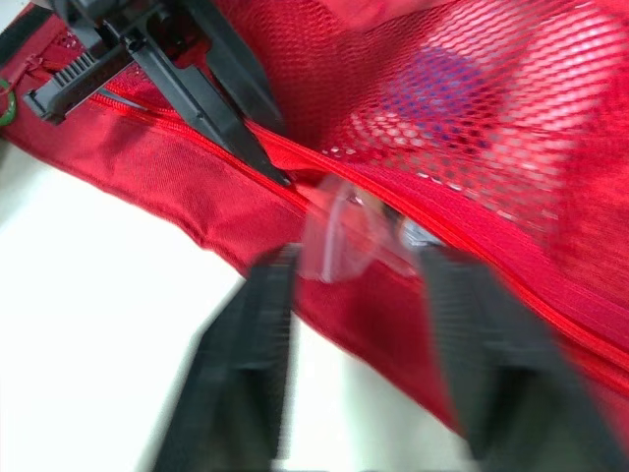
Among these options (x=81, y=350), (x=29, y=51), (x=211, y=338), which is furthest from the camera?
(x=29, y=51)

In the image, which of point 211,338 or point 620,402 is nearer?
point 211,338

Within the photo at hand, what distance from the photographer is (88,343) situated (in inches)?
5.52

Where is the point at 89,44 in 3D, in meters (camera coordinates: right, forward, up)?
(-0.083, 0.138, 0.070)

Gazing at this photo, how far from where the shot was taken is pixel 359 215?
129 millimetres

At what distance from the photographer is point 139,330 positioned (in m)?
0.14

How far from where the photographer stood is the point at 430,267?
0.09 metres

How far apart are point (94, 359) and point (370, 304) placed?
4.01 inches

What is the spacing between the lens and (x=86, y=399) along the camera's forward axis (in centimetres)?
13.1

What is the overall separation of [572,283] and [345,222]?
74 millimetres

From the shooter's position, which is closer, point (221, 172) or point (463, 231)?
point (463, 231)

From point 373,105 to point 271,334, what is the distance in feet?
0.36

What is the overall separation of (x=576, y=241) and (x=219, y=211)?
12.7cm

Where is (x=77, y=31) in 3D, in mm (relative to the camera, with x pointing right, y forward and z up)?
(-86, 135, 74)

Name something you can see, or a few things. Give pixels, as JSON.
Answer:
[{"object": "clear plastic packet", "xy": [339, 237]}]

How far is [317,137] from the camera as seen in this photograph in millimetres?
151

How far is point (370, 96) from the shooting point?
0.15m

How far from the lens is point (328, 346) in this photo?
126 mm
